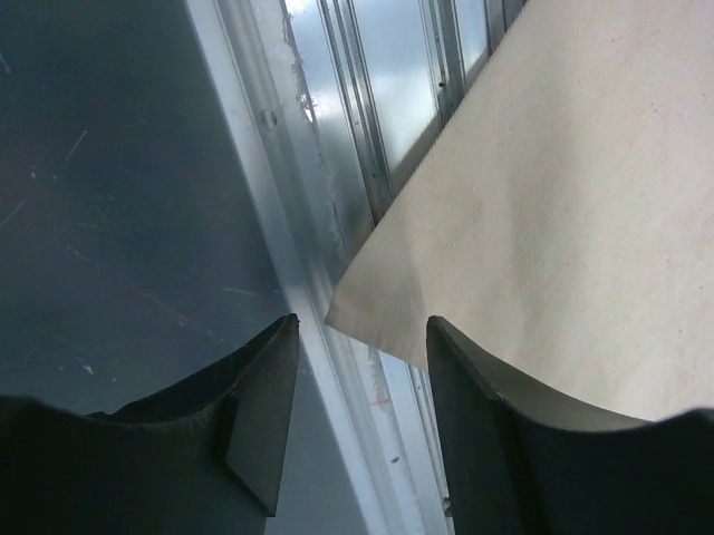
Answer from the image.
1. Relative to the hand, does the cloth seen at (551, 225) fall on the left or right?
right
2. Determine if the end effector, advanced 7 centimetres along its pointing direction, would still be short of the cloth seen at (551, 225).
No.
